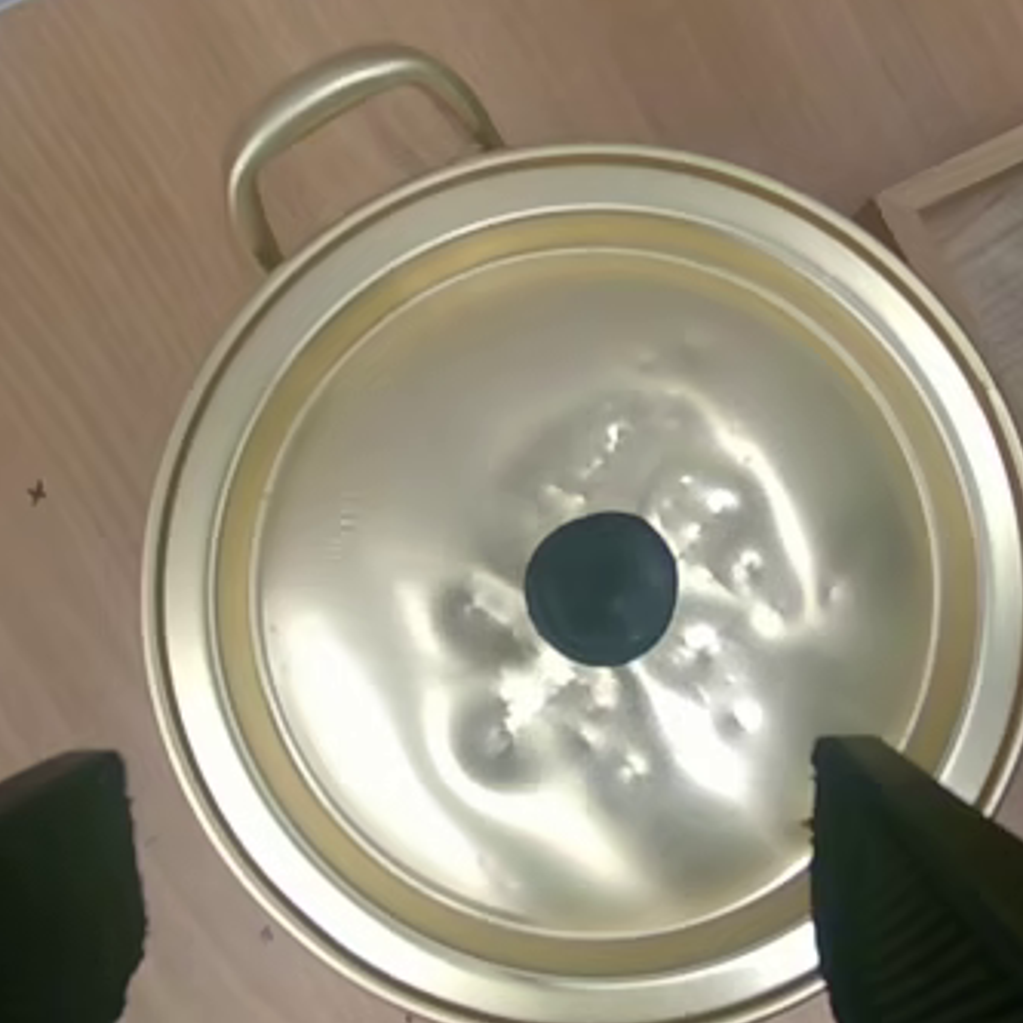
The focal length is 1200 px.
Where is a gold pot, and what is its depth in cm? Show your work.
Pixel: (591, 483)
Edge pixels: (172, 446), (1017, 748)
Span in pixels = √((1017 - 172)² + (748 - 446)²) = 897 px
Real span ≈ 17.0 cm
Distance from the camera = focal length × real span / span in pixels = 1200 × 17.0 / 897 = 22.7 cm
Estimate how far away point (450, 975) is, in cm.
22.0
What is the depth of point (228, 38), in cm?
30.8
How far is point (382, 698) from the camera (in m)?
0.224
